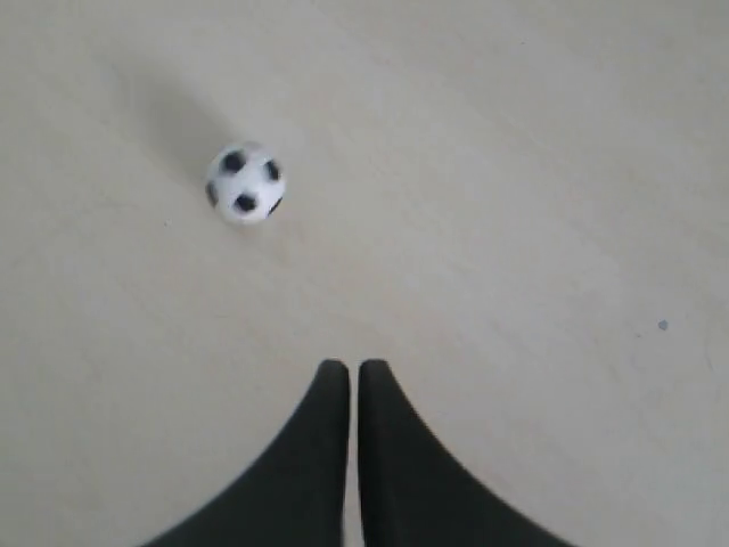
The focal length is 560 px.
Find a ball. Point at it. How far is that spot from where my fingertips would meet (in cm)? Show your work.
Where the fingertips would meet: at (360, 401), depth ≈ 12.0 cm
Ball: at (244, 184), depth ≈ 26.1 cm
Forward = object depth - fingertip depth = 26.1 - 12.0 = 14.1 cm
Right of the fingertips ≈ -5.5 cm
Down from the fingertips ≈ -6.3 cm
Straight-line distance = √(forward² + right² + down²) = √(14.1² + (-5.5)² + (-6.3)²) = 16.4 cm
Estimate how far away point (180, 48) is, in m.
0.293
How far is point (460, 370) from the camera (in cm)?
24.8
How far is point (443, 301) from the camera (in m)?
0.258
